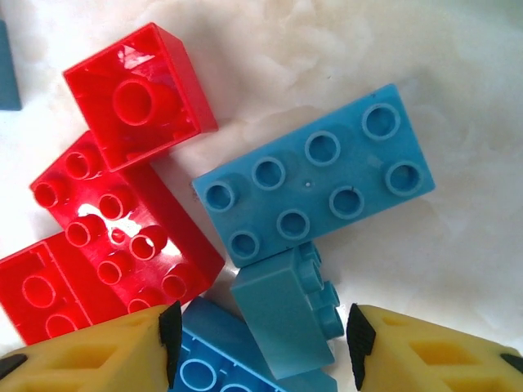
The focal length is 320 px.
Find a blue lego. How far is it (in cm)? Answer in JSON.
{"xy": [286, 302], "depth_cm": 8.9}
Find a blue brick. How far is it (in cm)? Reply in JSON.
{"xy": [353, 163], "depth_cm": 8.8}
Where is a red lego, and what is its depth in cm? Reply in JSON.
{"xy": [136, 91], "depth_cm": 9.3}
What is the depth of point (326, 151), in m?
0.089
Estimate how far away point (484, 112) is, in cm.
9.8
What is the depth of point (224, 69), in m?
0.107
